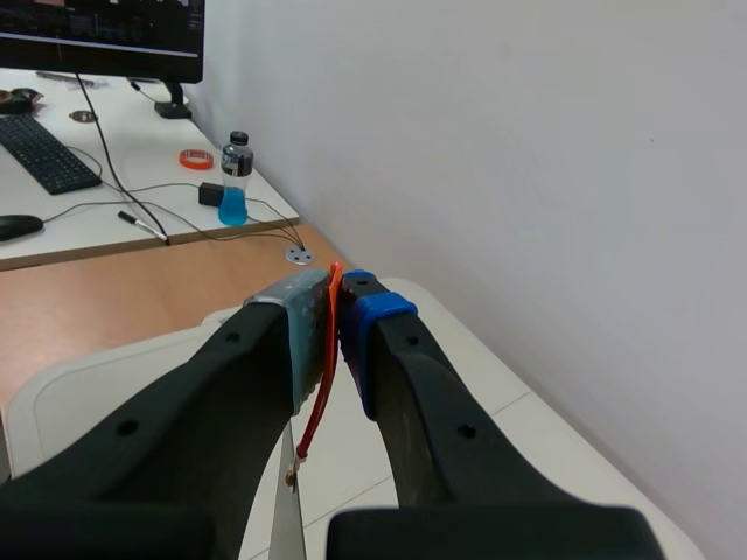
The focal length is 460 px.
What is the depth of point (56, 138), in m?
1.194
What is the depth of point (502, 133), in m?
0.712
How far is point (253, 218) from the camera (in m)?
1.142
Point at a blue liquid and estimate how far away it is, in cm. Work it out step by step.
Pixel: (231, 210)
Edges: (233, 188), (233, 225)
Span in pixels = 225 − 188 = 37 px
Real span ≈ 8.9 cm
Depth = focal length × real span ÷ span in pixels = 460 × 8.9 ÷ 37 = 110.6 cm
